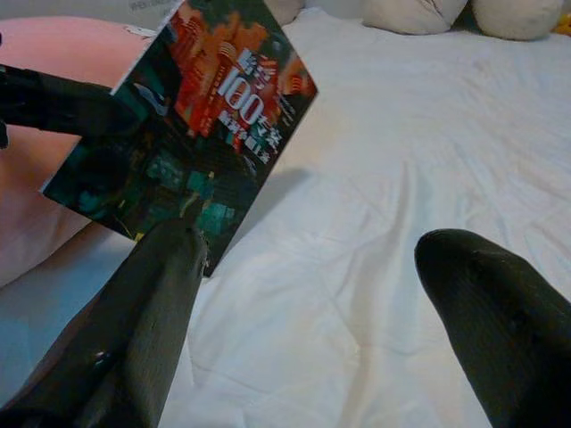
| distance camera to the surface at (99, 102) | 21 cm |
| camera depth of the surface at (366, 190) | 39 cm |
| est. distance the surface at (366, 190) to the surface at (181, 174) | 21 cm |
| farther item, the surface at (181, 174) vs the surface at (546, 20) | the surface at (546, 20) |
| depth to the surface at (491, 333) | 7 cm |
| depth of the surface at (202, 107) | 26 cm |
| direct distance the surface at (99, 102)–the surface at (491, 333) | 22 cm |
